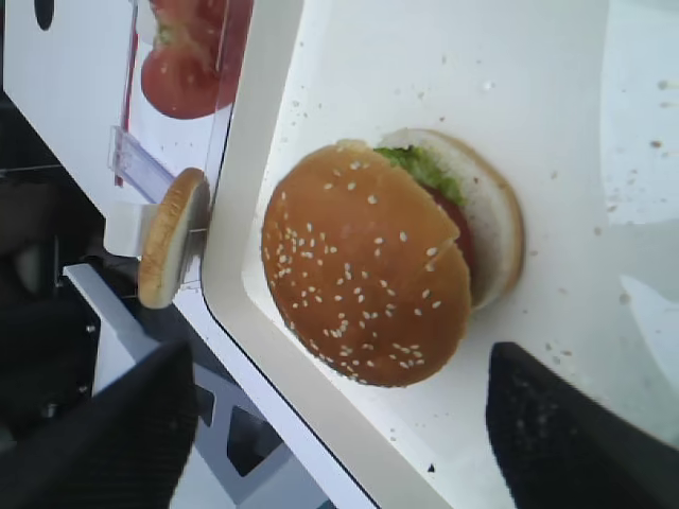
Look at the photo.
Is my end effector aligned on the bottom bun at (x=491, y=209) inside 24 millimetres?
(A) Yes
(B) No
B
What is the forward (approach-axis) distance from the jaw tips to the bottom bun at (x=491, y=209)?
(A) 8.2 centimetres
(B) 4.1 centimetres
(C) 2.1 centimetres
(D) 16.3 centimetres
A
